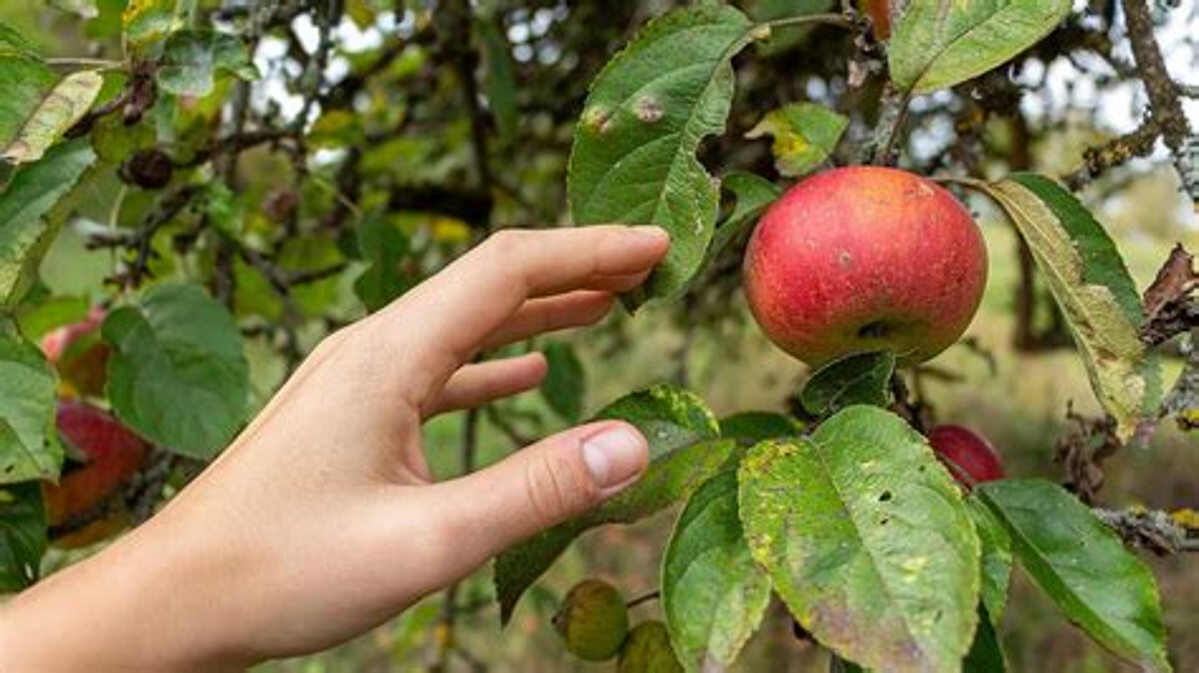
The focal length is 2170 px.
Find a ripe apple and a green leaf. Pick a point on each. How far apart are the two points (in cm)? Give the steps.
Ripe apple: at (866, 266), depth ~ 63.4 cm
Green leaf: at (1088, 294), depth ~ 62.1 cm
Gap across the image ~ 6.3 cm
Depth gap = 63.4 - 62.1 = 1.3 cm
Distance = sqrt(gap across the image**2 + depth gap**2) = sqrt(6.3**2 + 1.3**2) = 6.4 cm
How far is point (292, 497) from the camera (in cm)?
60.3
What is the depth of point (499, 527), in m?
0.603
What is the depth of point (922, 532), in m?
0.555
